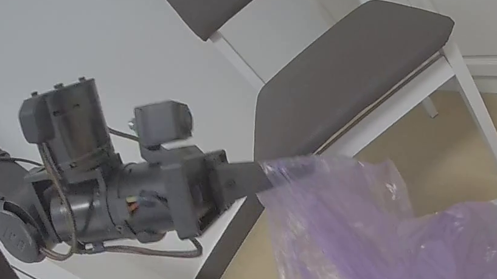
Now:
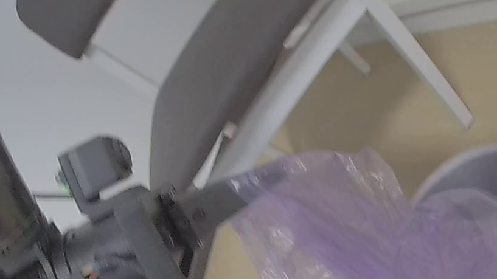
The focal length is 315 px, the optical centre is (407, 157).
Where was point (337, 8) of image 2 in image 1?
[432, 70]
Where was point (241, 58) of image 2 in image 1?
[360, 88]
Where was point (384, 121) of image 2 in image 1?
[439, 160]
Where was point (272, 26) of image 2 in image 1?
[388, 72]
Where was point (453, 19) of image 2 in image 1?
out of view
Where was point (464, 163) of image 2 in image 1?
out of view
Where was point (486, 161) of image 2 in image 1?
out of view
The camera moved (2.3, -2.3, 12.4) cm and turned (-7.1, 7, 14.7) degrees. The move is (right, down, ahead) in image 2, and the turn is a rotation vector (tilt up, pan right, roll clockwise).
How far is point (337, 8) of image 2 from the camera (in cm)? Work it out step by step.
Match in image 1: (432, 70)
Lens distortion: too large to triangulate
Depth by eye ≈ 35.3 cm
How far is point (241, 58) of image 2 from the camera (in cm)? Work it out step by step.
Match in image 1: (360, 88)
Lens distortion: too large to triangulate
Depth by eye ≈ 30.4 cm
